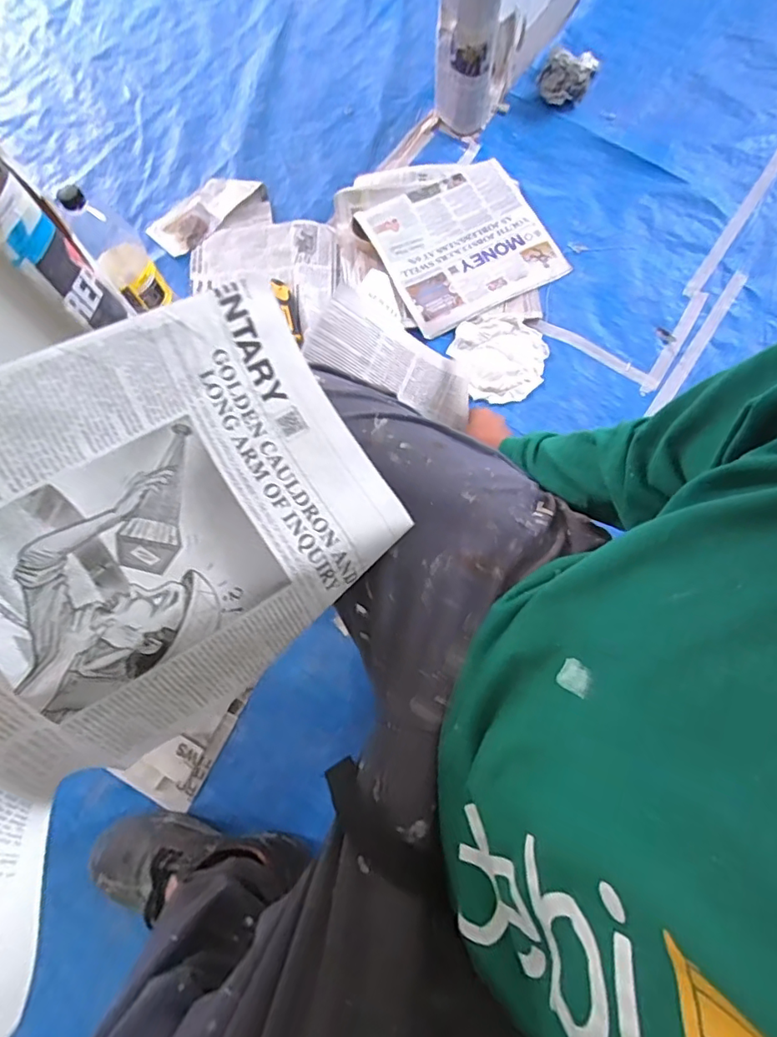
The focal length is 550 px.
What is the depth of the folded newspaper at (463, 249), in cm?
104.7
